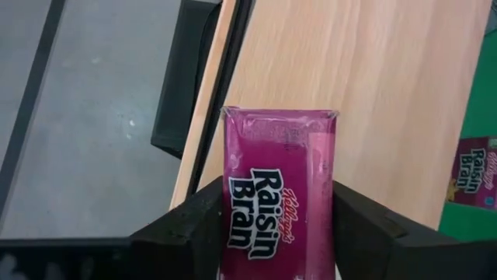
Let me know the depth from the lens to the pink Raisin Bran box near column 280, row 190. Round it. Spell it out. Eight centimetres.
